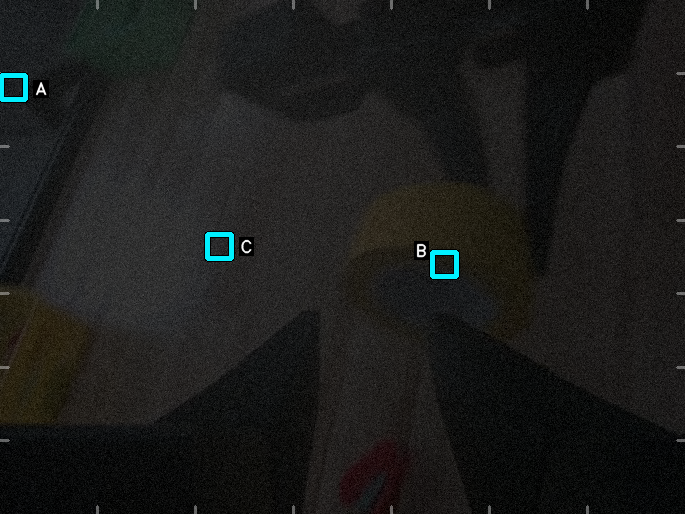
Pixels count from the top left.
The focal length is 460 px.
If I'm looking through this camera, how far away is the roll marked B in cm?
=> 12.9 cm
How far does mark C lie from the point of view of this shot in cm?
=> 34.7 cm
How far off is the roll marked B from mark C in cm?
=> 24.9 cm
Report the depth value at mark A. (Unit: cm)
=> 286.7 cm
